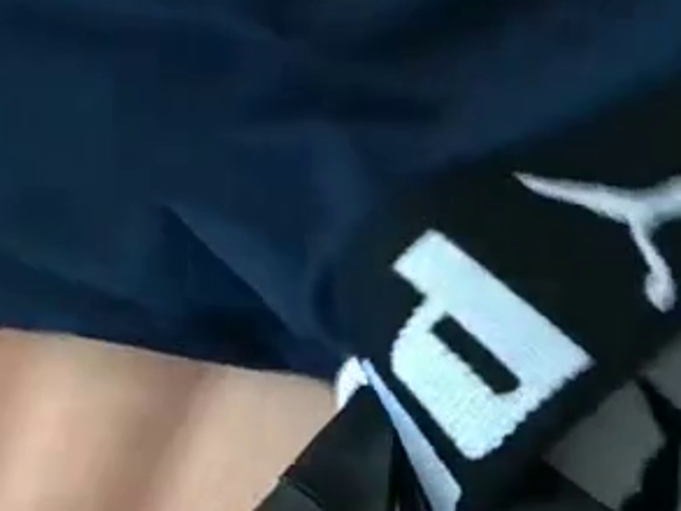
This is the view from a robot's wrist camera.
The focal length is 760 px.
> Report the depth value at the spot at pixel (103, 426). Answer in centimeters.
Approximately 19.7 cm.
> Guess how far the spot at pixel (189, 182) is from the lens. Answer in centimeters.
Approximately 17.9 cm.
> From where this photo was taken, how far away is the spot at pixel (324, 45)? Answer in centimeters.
Approximately 17.4 cm.
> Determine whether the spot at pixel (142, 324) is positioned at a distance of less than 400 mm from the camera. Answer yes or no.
Yes.
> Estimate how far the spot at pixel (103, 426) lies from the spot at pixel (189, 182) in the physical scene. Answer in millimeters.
Approximately 70 mm.
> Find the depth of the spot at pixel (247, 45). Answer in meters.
Approximately 0.177 m.
